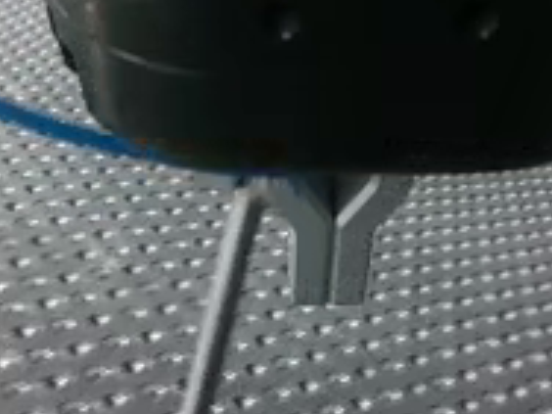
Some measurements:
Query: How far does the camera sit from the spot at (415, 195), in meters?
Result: 0.505 metres
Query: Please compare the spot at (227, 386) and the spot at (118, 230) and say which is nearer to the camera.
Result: the spot at (227, 386)
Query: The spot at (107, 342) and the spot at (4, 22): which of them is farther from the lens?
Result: the spot at (4, 22)
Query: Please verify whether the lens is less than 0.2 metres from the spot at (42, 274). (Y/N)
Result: N
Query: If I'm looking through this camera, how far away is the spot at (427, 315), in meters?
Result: 0.388 metres
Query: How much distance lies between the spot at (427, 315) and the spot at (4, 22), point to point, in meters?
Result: 0.362 metres
